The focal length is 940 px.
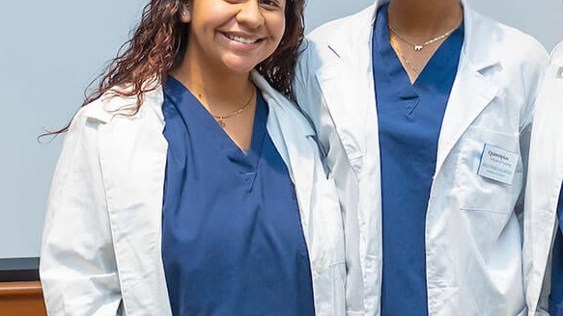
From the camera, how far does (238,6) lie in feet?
4.97

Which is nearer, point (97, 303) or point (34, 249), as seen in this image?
point (97, 303)

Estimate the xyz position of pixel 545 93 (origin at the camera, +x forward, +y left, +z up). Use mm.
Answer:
(1567, -448, 109)

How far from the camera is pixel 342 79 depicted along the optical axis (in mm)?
1682

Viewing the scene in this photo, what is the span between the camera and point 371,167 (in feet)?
5.23

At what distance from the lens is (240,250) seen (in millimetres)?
1446

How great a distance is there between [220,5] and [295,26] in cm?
21

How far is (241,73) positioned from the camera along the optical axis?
1619 millimetres

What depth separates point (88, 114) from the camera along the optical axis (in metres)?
1.50

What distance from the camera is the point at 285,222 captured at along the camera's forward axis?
1.49 m

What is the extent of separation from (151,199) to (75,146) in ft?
0.50

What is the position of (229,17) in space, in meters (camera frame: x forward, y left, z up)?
(1.51, 0.08, 0.22)

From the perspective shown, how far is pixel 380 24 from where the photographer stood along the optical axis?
175 centimetres

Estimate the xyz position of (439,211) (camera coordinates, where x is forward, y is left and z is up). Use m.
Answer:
(1.56, -0.26, -0.09)

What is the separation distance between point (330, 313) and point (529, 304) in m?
0.34

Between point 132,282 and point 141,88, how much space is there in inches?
12.3

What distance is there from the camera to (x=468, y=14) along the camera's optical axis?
1.72 meters

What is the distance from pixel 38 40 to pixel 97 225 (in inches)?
40.0

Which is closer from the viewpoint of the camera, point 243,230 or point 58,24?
point 243,230

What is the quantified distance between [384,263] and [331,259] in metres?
0.13
